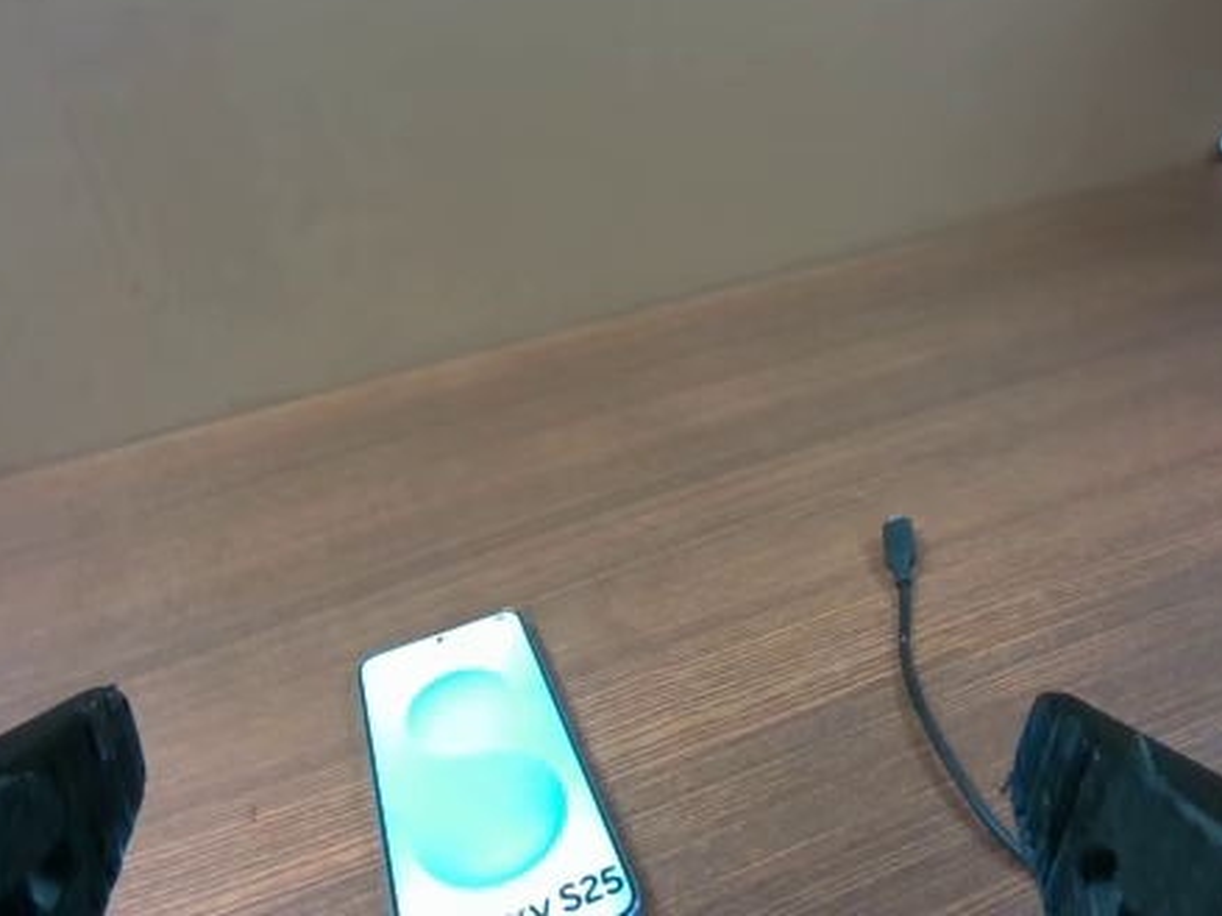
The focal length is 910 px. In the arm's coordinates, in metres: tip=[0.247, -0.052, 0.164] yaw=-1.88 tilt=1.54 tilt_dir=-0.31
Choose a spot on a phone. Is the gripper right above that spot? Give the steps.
Phone: pixel (494, 819)
Where the gripper would land: below the image
Error right in the image ≈ -0.055 m
Error up in the image ≈ 0.125 m
Image right, in the arm's axes = (cos(yaw), sin(yaw)) = (cos(-1.88), sin(-1.88)) = (-0.304, -0.953)
Image up, in the arm's axes = (-sin(yaw), cos(yaw)) = (0.953, -0.304)
Move = error right * image right + error up * image up = -0.055 * (-0.304, -0.953) + 0.125 * (0.953, -0.304) = (0.136, 0.014) m
Goal = tip + move = (0.247, -0.052) + (0.136, 0.014) = (0.383, -0.038) m
Distance to move = sqrt(0.136^2 + 0.014^2) = 0.137 m
Lined up (within 0.02 m)? 0.137 >= 0.02, so no
